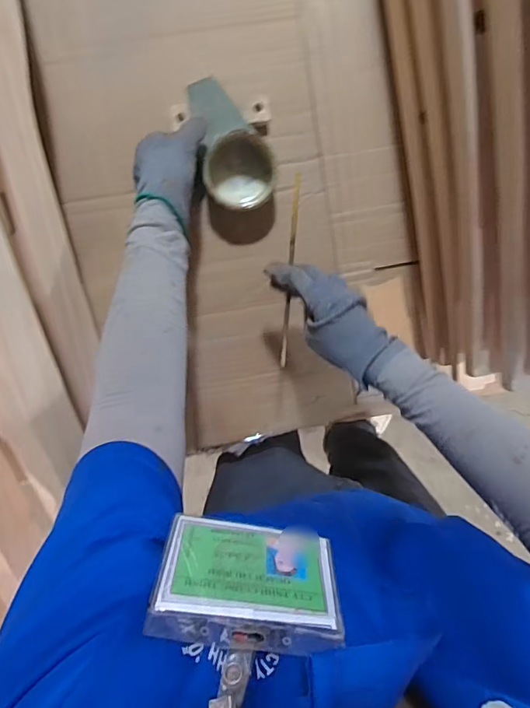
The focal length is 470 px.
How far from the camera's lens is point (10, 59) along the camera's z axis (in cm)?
43.3

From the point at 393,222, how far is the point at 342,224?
6.5 cm

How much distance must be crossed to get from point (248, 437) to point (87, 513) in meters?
0.355

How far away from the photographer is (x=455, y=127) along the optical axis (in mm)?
418

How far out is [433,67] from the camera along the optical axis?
1.444ft

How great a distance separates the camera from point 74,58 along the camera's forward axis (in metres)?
0.543

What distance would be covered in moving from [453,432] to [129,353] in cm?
28.4

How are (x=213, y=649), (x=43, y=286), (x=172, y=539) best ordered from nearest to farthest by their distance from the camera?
(x=213, y=649) < (x=172, y=539) < (x=43, y=286)

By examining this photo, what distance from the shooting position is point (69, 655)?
0.208 meters

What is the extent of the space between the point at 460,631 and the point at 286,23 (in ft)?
2.046

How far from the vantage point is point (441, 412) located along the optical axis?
411 millimetres

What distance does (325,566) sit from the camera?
0.914 feet

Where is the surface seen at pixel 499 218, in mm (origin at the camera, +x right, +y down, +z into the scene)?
(191, -111, 384)

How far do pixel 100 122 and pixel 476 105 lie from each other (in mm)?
417

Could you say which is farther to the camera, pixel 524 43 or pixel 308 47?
pixel 308 47

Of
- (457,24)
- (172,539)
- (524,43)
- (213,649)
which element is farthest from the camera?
(457,24)

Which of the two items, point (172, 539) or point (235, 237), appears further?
point (235, 237)

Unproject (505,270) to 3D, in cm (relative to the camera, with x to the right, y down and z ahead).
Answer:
(20.0, -6.9, 39.1)

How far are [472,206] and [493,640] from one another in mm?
338

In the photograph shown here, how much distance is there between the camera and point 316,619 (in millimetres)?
244

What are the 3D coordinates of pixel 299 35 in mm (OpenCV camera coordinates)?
(41, -375, 554)

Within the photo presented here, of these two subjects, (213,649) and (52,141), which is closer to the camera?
(213,649)

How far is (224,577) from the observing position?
259mm
